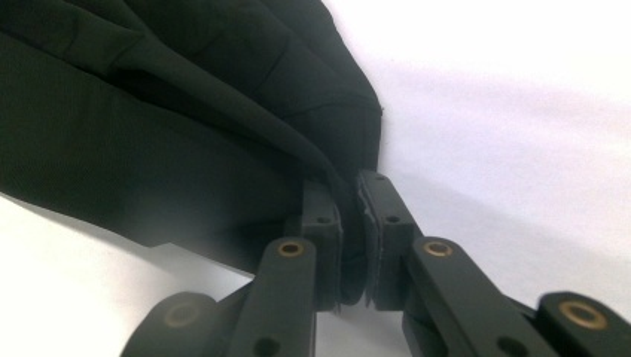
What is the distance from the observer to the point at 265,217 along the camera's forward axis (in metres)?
0.110

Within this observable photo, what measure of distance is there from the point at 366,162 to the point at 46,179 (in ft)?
0.389

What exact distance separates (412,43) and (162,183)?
12.8 centimetres

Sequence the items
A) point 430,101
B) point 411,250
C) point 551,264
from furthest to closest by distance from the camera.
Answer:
1. point 430,101
2. point 551,264
3. point 411,250

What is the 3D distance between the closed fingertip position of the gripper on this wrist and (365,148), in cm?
2.1

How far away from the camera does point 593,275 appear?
97 mm

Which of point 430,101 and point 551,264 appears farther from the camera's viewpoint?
point 430,101

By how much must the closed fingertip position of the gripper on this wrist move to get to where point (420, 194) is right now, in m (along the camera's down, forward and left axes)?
(-0.001, 0.007, -0.030)

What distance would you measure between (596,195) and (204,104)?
0.472 feet

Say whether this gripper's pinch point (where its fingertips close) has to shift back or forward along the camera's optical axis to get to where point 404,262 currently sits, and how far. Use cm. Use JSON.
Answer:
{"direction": "back", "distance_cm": 3.9}

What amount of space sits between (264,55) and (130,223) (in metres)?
0.098

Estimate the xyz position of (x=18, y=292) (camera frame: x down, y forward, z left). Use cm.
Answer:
(4.8, 13.5, 12.4)

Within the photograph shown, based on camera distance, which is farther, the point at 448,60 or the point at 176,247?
the point at 448,60

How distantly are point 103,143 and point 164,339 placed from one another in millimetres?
98

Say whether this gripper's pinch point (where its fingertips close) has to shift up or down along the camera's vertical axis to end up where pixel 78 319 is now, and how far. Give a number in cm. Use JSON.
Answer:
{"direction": "down", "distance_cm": 4.9}

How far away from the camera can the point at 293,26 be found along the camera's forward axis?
16.8 centimetres

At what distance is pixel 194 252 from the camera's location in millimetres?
111

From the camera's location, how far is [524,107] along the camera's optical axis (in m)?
0.127

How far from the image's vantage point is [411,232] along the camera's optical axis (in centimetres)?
7.3

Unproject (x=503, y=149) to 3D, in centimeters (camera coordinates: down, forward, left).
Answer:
(-1.1, 12.1, -7.1)

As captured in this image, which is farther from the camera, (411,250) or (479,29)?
(479,29)

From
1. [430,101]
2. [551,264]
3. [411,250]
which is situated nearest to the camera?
[411,250]

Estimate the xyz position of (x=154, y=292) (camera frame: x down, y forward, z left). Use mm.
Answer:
(44, 125, 62)

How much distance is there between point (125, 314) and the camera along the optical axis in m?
0.123

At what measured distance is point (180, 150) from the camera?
120mm

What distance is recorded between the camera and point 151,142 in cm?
12.1

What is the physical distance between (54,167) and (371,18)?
0.158 m
